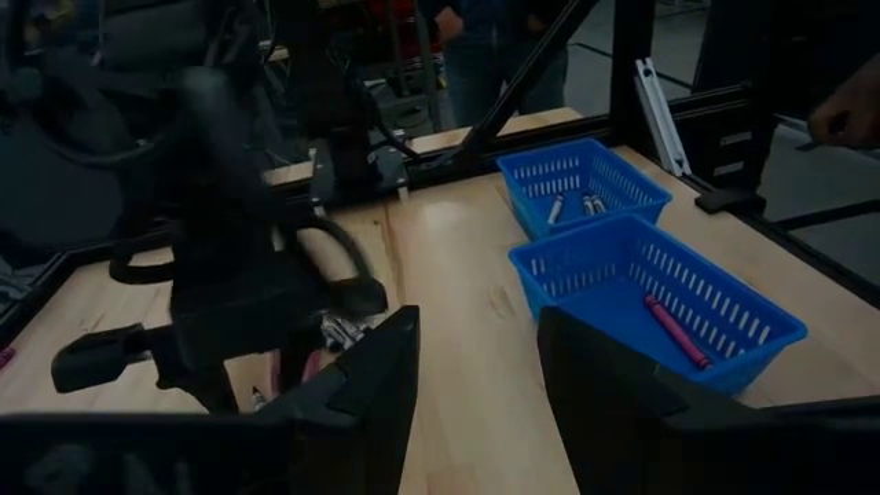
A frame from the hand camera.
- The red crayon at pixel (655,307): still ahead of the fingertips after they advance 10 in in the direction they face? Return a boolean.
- false
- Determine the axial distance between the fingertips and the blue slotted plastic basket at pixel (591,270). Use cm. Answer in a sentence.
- The remaining forward travel before the fingers are even with the blue slotted plastic basket at pixel (591,270) is 24.5 cm.
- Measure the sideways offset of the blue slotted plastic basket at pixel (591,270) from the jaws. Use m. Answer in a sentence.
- The TCP must translate sideways to align with the blue slotted plastic basket at pixel (591,270), by 0.112 m right.
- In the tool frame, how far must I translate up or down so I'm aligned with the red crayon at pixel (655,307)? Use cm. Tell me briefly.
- It's 10.0 cm down.
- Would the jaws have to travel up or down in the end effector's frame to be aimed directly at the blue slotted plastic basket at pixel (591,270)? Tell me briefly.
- The gripper should go down.
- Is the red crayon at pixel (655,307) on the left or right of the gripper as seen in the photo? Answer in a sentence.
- Measured against the claw, the red crayon at pixel (655,307) lies right.
